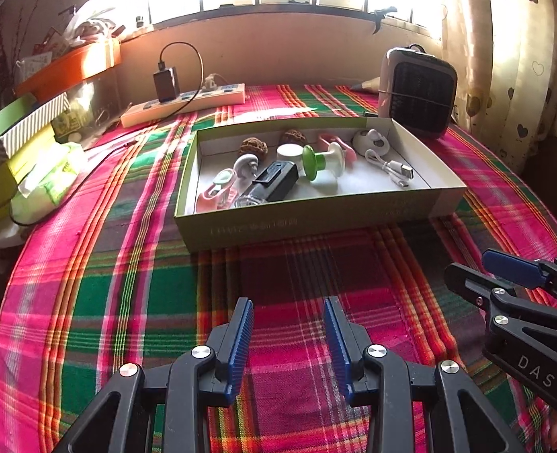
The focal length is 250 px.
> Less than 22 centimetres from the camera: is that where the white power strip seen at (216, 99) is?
No.
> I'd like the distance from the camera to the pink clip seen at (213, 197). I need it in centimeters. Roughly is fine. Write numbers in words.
Eighteen centimetres.
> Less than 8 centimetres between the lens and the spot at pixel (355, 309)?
No.
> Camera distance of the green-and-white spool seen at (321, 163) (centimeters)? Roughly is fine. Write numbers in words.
Twenty-two centimetres.
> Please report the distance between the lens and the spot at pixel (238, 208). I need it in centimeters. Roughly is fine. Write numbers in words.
Fifteen centimetres.
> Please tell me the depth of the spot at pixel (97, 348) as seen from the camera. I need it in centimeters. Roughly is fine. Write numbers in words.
Twelve centimetres.
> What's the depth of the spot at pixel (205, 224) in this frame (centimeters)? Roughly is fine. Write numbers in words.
Sixteen centimetres.
